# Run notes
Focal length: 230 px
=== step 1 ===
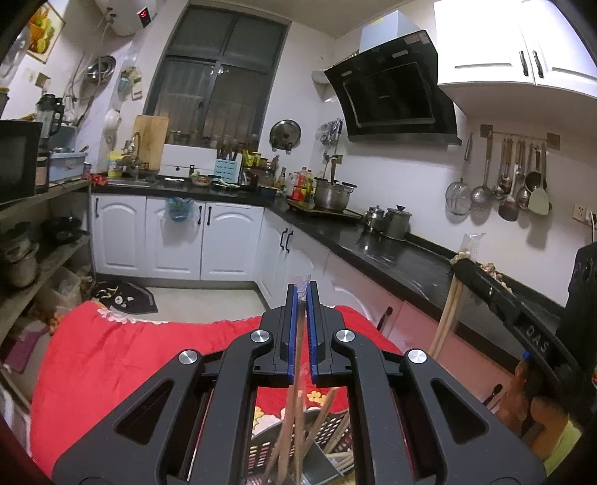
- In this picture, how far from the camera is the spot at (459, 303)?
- 0.15 m.
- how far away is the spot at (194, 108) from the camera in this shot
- 1.71 m.
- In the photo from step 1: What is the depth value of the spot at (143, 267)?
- 1.33 m.
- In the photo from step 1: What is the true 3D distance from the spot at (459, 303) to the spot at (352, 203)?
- 1.52 m.
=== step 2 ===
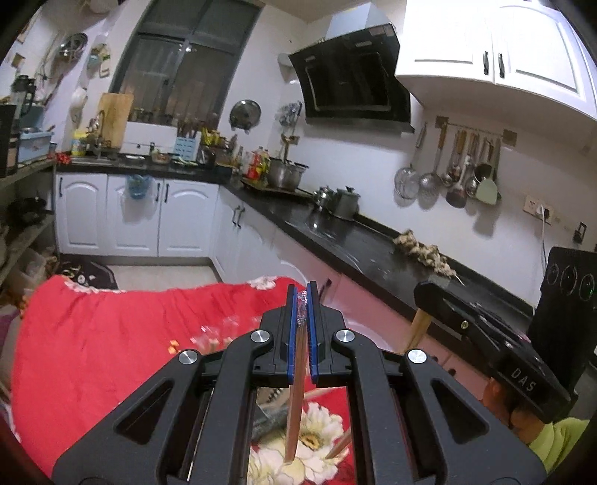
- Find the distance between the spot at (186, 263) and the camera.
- 1.62 m.
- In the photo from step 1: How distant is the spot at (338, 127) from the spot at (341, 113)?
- 0.17 m.
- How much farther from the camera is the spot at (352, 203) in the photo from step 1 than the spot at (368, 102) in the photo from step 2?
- 0.55 m.
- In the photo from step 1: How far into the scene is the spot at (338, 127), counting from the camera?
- 1.77 m.
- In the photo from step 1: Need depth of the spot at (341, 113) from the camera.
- 1.79 m.
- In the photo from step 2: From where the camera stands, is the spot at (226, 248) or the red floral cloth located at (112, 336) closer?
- The red floral cloth located at (112, 336).
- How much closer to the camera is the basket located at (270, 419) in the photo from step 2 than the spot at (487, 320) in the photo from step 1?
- 0.16 m.
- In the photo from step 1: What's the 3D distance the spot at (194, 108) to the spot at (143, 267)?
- 1.45 m.
